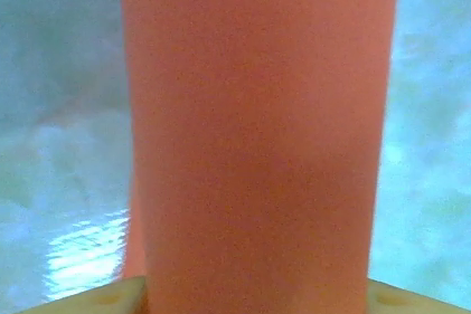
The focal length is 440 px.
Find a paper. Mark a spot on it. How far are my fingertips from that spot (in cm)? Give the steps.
Where the fingertips would meet: pixel (247, 271), depth ≈ 9.5 cm
Paper: pixel (260, 89), depth ≈ 5.4 cm
Ahead = object depth − fingertip depth = 5.4 − 9.5 = -4.1 cm
Right of the fingertips ≈ 0.1 cm
Down from the fingertips ≈ -3.5 cm
Distance = √(ahead² + right² + down²) = √((-4.1)² + 0.1² + (-3.5)²) = 5.4 cm
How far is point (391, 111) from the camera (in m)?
0.165
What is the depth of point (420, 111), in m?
0.169
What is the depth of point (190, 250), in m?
0.061
